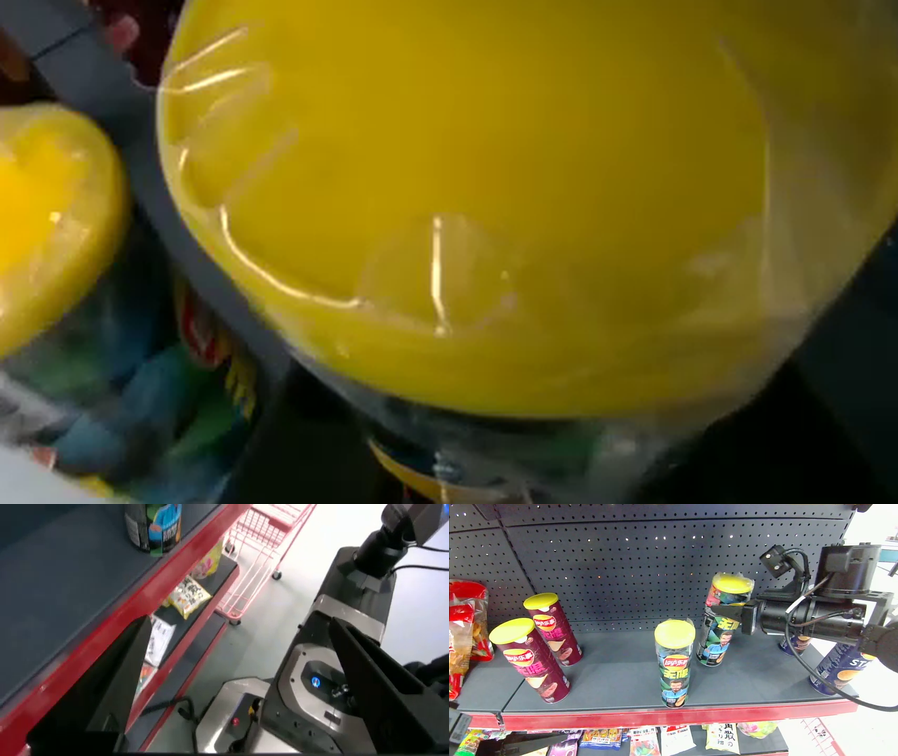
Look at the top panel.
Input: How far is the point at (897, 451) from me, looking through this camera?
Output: 29.5 centimeters
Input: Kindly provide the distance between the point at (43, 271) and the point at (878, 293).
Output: 35.1 centimeters
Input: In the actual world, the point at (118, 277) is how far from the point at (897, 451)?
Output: 31.5 centimeters
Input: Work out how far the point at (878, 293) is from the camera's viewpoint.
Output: 33.1 centimeters
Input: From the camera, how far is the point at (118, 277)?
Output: 14.0 centimeters
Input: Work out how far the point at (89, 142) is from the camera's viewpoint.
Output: 13.6 centimeters
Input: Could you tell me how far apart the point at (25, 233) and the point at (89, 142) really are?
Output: 2.2 centimeters
